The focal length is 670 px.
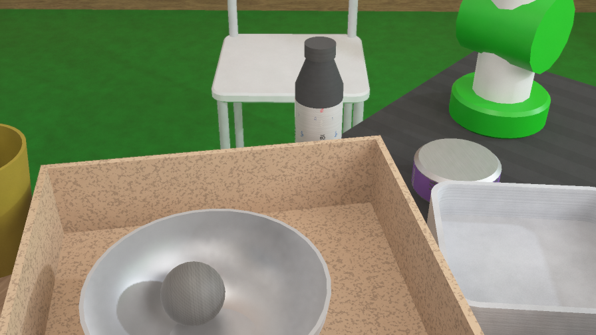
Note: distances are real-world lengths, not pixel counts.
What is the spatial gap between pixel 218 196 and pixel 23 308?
205 millimetres

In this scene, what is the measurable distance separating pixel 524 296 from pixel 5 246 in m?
0.426

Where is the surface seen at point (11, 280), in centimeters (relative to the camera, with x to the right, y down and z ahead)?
(-19.5, 7.7, 45.4)

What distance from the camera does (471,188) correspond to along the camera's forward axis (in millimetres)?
612

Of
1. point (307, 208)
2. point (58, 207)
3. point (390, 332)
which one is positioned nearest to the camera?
point (390, 332)

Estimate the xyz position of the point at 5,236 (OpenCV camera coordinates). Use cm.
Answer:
(-23.8, 5.6, 54.0)

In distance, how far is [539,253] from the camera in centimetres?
58.5

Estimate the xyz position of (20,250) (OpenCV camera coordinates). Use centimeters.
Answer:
(-20.0, 6.0, 47.9)

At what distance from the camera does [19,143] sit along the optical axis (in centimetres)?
55.4

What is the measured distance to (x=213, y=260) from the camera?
541 mm

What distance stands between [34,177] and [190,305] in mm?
1986

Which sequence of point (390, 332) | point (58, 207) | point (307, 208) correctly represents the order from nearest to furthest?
point (390, 332) < point (58, 207) < point (307, 208)

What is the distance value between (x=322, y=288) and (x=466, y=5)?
393 mm

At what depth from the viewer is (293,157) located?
1.976 feet

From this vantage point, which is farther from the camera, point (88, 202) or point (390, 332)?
point (88, 202)

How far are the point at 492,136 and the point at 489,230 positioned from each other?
6.74 inches

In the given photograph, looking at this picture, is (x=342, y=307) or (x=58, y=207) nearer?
(x=342, y=307)

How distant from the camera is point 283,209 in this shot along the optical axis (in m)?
0.633

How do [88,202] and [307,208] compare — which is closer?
[88,202]

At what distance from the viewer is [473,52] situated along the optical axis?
3.101 feet

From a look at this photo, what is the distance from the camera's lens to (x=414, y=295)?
1.744 ft

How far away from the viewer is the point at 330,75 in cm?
62.7

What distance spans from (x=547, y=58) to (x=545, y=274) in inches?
10.43
